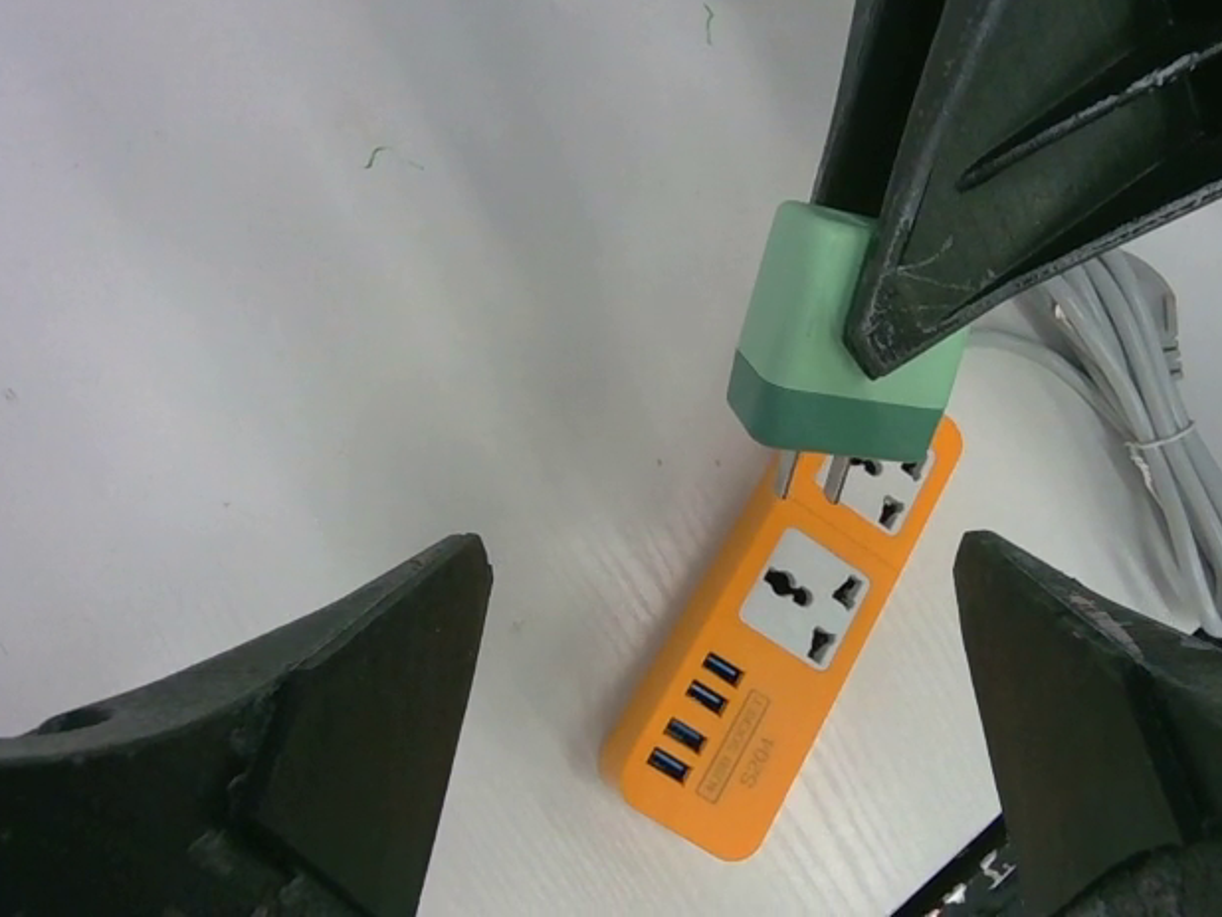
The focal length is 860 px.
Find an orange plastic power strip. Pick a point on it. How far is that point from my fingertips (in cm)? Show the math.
Where the fingertips would meet: pixel (721, 552), depth ≈ 14.9 cm
Orange plastic power strip: pixel (710, 739), depth ≈ 24.9 cm
Ahead = object depth - fingertip depth = 24.9 - 14.9 = 10.0 cm
Right of the fingertips ≈ -0.5 cm
Down from the fingertips ≈ 6.7 cm
Distance = sqrt(ahead^2 + right^2 + down^2) = sqrt(10.0^2 + (-0.5)^2 + 6.7^2) = 12.0 cm
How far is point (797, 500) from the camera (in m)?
0.270
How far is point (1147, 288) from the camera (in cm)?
32.5
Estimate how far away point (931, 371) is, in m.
0.167
